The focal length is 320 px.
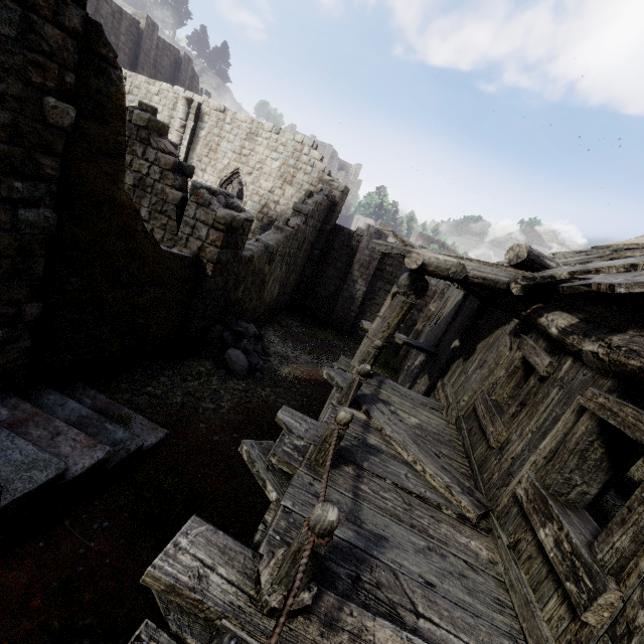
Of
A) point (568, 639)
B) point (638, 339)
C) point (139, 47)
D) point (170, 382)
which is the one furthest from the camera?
point (139, 47)

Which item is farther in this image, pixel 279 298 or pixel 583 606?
pixel 279 298

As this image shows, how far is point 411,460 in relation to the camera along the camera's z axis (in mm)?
4414

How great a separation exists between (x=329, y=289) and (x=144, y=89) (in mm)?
16163

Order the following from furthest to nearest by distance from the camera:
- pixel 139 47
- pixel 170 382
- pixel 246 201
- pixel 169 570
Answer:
pixel 139 47
pixel 246 201
pixel 170 382
pixel 169 570

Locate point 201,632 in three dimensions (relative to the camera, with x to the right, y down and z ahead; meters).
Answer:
(-0.78, 2.03, 2.10)

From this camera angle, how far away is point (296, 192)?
17859 mm

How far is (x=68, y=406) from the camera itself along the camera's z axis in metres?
5.72

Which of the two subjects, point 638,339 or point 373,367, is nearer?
point 638,339

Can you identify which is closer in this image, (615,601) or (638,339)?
(615,601)

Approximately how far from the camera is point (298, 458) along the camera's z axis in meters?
3.71

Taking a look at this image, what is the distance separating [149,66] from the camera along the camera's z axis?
25219 millimetres

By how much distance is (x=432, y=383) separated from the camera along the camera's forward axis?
28.7 ft

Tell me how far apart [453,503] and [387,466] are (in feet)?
2.78

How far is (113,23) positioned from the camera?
2200cm

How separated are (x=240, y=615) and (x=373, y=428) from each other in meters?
3.11

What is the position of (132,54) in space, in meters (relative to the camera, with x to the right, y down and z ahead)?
(-14.15, -19.93, 24.02)

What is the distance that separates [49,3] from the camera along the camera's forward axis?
3.65m

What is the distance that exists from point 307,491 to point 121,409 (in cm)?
504

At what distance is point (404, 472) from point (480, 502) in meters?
0.94

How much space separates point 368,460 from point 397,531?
0.94 metres

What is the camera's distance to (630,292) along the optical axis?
10.5 feet

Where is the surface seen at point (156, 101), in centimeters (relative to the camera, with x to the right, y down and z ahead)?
(-981, -1309, 1908)
